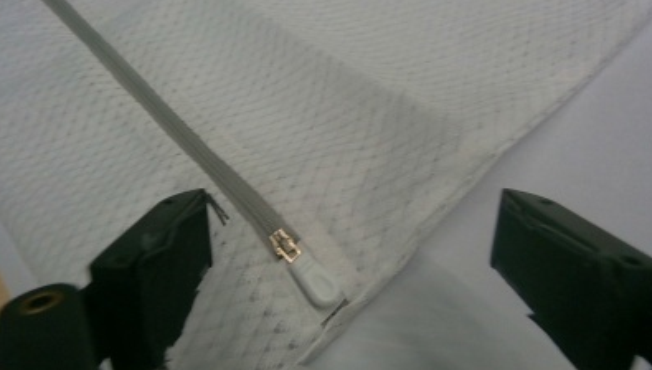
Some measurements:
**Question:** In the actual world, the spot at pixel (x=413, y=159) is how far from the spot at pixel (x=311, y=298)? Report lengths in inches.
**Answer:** 2.8 inches

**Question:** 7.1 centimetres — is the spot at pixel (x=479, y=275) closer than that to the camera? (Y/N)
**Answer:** N

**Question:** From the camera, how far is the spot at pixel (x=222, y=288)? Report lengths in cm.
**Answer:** 12.2 centimetres

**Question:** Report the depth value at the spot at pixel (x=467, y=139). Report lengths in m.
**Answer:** 0.157 metres

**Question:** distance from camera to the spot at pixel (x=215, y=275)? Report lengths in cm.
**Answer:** 12.3 centimetres

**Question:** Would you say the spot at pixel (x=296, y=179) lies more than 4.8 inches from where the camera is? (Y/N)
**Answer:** Y

